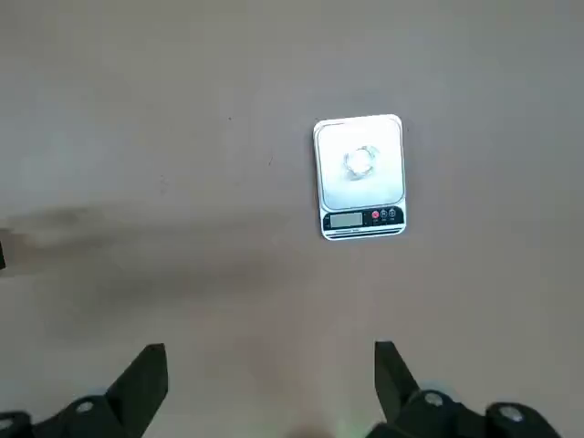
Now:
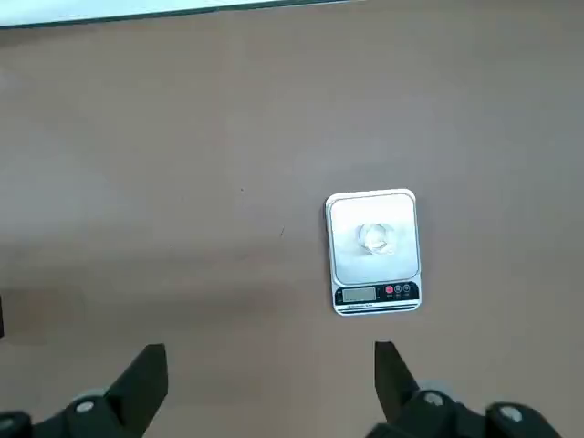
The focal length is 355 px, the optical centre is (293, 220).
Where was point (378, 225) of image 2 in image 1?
[364, 150]
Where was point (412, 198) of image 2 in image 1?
[399, 123]
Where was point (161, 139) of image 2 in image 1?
[144, 66]
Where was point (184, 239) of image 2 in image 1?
[174, 169]
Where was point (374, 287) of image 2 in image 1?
[361, 212]
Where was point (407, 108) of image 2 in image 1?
[395, 29]
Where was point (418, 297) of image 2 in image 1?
[403, 221]
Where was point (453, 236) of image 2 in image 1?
[439, 162]
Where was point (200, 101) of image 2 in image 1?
[183, 25]
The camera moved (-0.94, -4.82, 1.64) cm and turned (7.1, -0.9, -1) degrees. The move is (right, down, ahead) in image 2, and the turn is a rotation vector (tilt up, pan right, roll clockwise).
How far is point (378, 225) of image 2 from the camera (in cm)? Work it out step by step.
In image 1: (364, 150)
Lens distortion: small
Corrected for the turn = (364, 150) rotated by (-7.1, 0.9, 1) degrees = (369, 196)
Shift in y = 196 − 225 = -29 px
Pixels from centre = 196 − 220 = -24 px
Depth = (focal length × move down − pixels from centre × move ahead) / shift = (355 × (-4.82) − (-24) × 1.64) / (-29) = (-1711.1 − (-39.36)) / (-29) = -1671.74 / (-29) = 57.6 cm
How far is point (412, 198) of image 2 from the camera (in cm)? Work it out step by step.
In image 1: (399, 123)
Lens distortion: small
Corrected for the turn = (399, 123) rotated by (-7.1, 0.9, 1) degrees = (404, 170)
Shift in y = 170 − 198 = -28 px
Pixels from centre = 170 − 220 = -50 px
Depth = (focal length × move down − pixels from centre × move ahead) / shift = (355 × (-4.82) − (-50) × 1.64) / (-28) = (-1711.1 − (-82)) / (-28) = -1629.1 / (-28) = 58.2 cm
